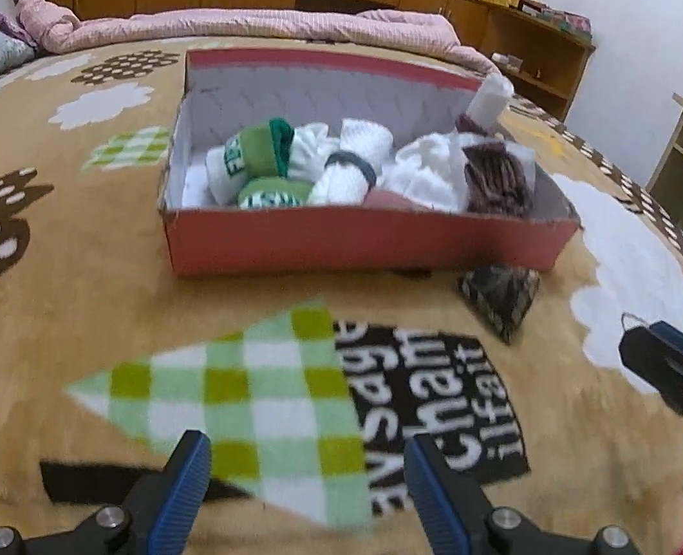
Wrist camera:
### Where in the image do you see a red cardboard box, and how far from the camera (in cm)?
(360,246), 22 centimetres

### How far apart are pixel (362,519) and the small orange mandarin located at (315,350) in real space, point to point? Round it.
I can't spot any small orange mandarin.

